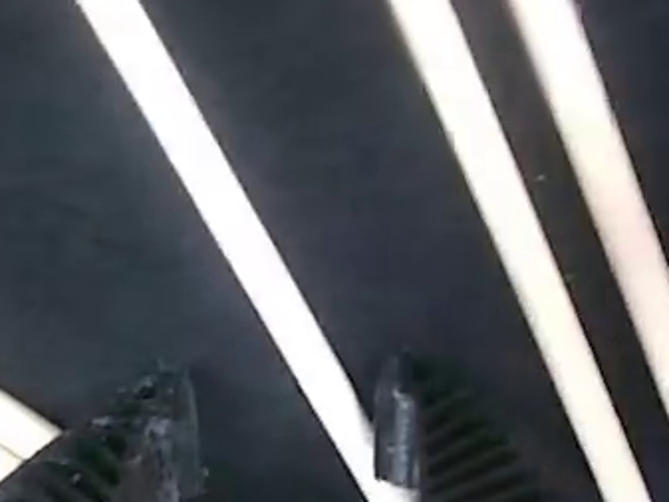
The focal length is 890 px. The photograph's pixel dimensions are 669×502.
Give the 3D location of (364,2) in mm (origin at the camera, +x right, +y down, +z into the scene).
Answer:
(3, -26, 95)

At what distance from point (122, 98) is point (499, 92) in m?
0.042

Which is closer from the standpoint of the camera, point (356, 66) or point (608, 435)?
point (356, 66)

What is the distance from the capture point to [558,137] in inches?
4.04

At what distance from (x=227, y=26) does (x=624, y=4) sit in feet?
0.137

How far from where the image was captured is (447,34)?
0.097 metres

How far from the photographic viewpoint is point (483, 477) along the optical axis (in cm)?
10.0

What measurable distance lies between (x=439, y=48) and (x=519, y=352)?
0.042 m

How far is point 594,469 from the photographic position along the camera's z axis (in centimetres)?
12.3

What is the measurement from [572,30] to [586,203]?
2.1 cm

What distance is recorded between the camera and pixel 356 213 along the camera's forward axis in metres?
0.107

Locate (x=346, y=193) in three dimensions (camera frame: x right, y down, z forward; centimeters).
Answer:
(0.1, -0.7, 10.6)

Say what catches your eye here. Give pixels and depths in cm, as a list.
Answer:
- single chopstick (167, 122): 10.1 cm

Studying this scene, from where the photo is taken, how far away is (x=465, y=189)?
10.6 cm

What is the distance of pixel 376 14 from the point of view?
96mm

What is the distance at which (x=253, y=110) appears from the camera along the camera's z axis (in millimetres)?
101
